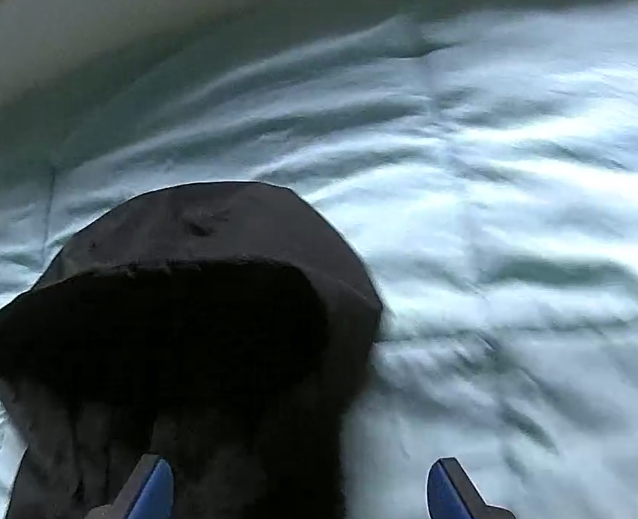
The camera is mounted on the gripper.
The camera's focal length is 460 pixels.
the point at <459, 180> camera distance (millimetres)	276
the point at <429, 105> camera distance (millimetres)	304
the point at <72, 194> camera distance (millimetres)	377
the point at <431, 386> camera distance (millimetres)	224
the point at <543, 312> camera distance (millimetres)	223
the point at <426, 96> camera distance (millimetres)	307
